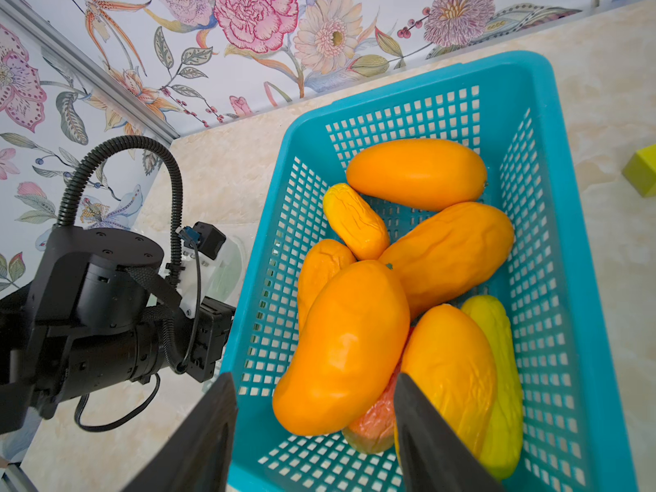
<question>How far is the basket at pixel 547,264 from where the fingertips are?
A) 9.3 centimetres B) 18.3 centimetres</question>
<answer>B) 18.3 centimetres</answer>
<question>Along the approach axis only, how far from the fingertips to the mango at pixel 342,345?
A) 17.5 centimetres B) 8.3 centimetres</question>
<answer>B) 8.3 centimetres</answer>
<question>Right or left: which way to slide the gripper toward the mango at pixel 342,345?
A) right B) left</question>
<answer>A) right</answer>
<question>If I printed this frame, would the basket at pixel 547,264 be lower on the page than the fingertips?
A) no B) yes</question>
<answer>A) no</answer>
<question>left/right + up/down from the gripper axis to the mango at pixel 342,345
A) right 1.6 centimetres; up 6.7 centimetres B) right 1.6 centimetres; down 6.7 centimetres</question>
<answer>B) right 1.6 centimetres; down 6.7 centimetres</answer>
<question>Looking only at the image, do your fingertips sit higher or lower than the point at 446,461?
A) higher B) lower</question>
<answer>A) higher</answer>
